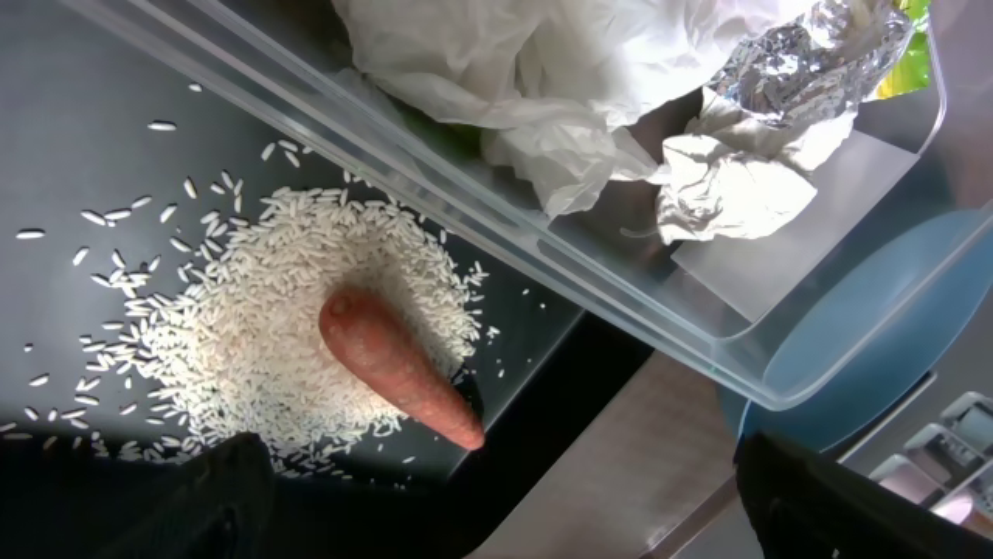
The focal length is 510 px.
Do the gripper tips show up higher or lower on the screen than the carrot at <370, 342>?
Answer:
In the image, the gripper tips appear lower than the carrot at <370, 342>.
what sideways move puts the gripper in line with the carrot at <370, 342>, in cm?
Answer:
It comes to 5 cm left.
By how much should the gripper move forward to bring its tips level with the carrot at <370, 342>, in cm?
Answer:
8 cm from the fingertips.
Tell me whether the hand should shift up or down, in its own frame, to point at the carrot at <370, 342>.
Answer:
Move down.
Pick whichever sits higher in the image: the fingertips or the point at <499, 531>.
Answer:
In the image, the fingertips appear higher than the point at <499, 531>.
